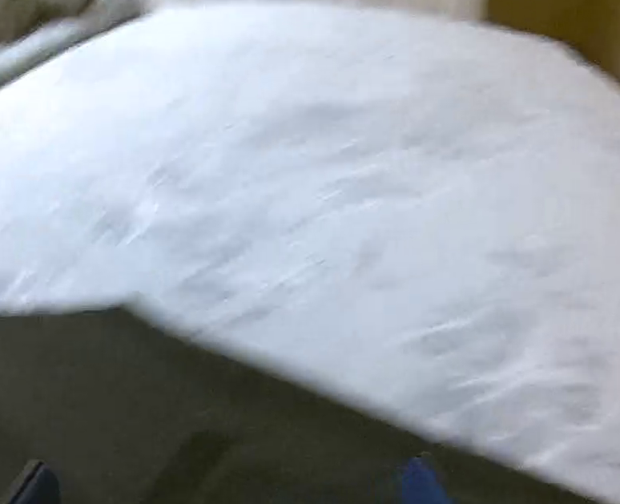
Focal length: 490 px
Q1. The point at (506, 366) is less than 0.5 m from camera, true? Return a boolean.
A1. True

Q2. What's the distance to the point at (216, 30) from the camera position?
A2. 1090 mm

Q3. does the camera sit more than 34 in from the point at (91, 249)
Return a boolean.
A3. False

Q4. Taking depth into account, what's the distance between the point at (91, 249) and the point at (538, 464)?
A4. 361 mm

